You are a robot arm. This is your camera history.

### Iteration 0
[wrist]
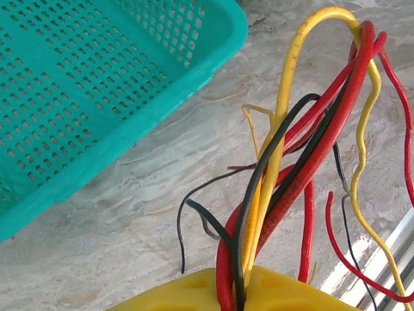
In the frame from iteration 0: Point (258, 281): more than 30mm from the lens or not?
Yes.
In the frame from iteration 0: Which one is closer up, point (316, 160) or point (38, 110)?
Point (316, 160).

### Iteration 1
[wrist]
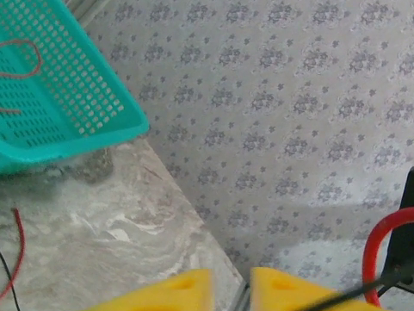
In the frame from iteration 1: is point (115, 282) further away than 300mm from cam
Yes.
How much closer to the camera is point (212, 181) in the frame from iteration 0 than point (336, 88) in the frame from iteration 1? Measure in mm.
302mm.
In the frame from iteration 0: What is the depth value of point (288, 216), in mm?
331mm.
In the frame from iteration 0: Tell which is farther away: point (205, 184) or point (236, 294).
Point (205, 184).
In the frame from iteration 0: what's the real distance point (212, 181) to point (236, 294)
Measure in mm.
263mm.
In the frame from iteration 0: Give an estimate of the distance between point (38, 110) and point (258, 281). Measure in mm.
322mm.
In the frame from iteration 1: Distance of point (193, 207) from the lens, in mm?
693mm.
